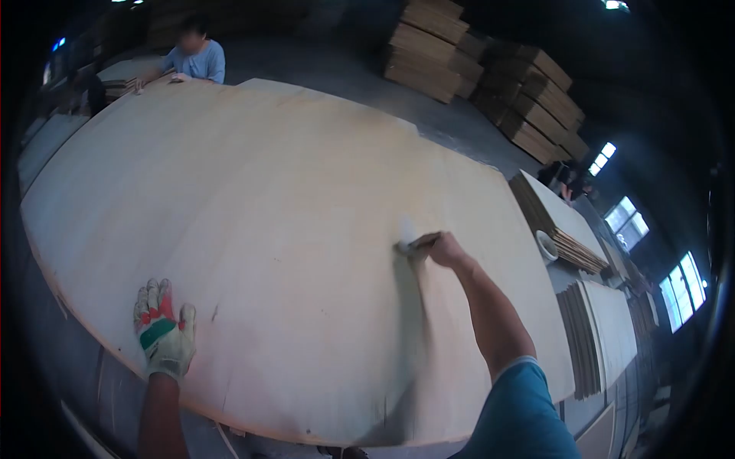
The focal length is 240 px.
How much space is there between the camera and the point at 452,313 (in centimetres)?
52.2

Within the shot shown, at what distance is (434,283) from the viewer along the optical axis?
0.572 metres

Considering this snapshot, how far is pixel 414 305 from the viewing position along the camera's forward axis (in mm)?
512

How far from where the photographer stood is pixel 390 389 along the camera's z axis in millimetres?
363

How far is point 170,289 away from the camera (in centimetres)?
31.5

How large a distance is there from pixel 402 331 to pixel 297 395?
255mm

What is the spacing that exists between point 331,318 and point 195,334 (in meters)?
0.270

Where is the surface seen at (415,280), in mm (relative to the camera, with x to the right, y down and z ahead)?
(117, 144, 566)

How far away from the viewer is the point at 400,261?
23.28 inches

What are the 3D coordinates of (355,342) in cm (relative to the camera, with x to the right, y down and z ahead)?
(-2.5, 23.1, 40.9)

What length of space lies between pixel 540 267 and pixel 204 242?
1.205 m

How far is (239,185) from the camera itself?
0.514 m

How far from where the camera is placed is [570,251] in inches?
86.43

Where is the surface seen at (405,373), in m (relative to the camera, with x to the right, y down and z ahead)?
(0.074, 0.301, 0.396)

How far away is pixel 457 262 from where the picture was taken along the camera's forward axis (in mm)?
472
